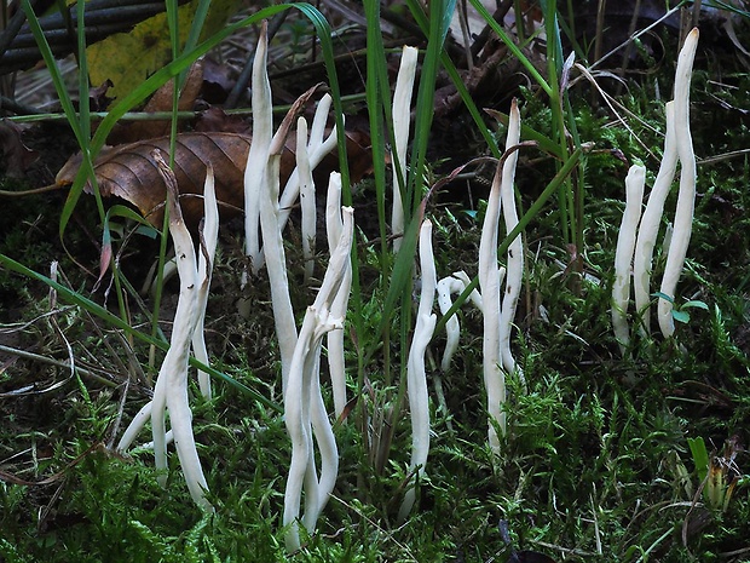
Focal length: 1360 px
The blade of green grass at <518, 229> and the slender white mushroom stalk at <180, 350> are 8.3 centimetres apart.
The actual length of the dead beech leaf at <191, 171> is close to 9.6 centimetres.
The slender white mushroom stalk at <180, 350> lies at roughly 28.8 centimetres from the camera.
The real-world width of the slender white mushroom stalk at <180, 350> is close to 0.4 centimetres.
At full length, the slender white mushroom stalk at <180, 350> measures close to 6.9 centimetres.
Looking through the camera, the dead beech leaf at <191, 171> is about 41.6 centimetres away.
